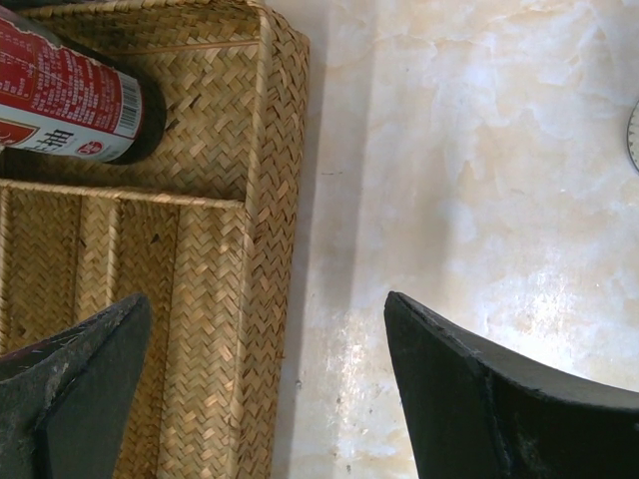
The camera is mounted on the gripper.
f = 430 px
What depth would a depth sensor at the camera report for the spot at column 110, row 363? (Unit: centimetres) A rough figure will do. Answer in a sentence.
Along the camera's viewing axis, the spot at column 110, row 363 is 11 cm out.
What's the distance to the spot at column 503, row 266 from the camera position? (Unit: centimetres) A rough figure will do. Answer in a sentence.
The camera sees the spot at column 503, row 266 at a depth of 23 cm.
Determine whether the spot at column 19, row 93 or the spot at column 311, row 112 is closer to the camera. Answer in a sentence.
Of the spot at column 19, row 93 and the spot at column 311, row 112, the shallower in depth is the spot at column 19, row 93.
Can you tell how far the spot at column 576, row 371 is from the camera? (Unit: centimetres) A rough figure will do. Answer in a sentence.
From where the picture was taken, the spot at column 576, row 371 is about 22 cm away.
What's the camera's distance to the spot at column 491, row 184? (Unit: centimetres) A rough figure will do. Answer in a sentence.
The camera's distance to the spot at column 491, row 184 comes out to 23 cm.
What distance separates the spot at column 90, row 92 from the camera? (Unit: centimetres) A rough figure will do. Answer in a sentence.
The spot at column 90, row 92 is at a depth of 21 cm.
